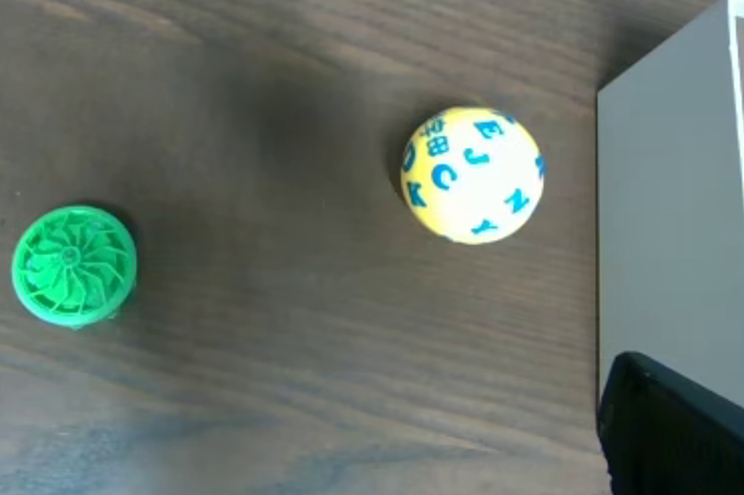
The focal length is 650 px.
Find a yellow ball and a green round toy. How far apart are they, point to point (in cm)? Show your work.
Yellow ball: at (470, 159), depth: about 28.4 cm
Green round toy: at (73, 267), depth: about 27.6 cm
Gap in the image plane: about 17.7 cm
Depth gap = 28.4 - 27.6 = 0.8 cm
Total distance = sqrt(gap in the image plane^2 + depth gap^2) = sqrt(17.7^2 + 0.8^2) = 17.7 cm
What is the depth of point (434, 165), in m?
0.291
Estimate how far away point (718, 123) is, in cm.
27.3
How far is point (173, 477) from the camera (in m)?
0.276
